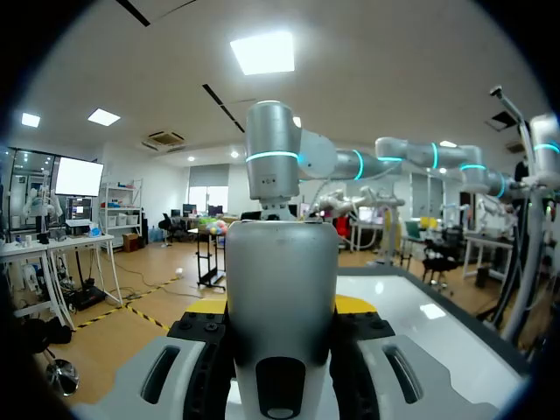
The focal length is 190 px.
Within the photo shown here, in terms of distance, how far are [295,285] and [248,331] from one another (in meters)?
0.031

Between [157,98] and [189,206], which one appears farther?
[189,206]

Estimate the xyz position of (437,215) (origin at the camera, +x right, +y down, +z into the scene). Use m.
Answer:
(4.184, -0.020, 3.813)

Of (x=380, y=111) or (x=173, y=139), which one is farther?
(x=173, y=139)

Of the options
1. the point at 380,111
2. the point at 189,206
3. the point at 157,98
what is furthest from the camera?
the point at 189,206

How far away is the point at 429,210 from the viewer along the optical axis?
12.291ft

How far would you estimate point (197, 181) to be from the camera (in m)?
5.260

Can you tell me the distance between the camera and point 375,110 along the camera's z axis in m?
2.318

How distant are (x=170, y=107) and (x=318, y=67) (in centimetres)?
224.9

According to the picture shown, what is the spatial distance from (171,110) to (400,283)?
11.319ft

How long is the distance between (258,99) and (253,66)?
2.686ft

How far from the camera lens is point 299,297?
69 mm

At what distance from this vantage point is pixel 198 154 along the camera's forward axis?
445.9 centimetres

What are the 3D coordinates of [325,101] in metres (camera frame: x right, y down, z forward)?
(0.604, -1.698, 2.326)

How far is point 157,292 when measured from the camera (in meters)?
1.718

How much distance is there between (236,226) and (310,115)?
323.9cm

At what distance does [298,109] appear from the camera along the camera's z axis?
2.621 metres

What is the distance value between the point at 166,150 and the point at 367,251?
6.032 meters

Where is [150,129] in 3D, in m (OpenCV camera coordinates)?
(-2.669, -1.739, 2.665)

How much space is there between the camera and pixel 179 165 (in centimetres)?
519.0

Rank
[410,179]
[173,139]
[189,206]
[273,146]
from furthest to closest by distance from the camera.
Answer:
[189,206]
[410,179]
[173,139]
[273,146]

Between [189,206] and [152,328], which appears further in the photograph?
[189,206]

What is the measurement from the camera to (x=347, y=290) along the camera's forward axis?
0.561 metres
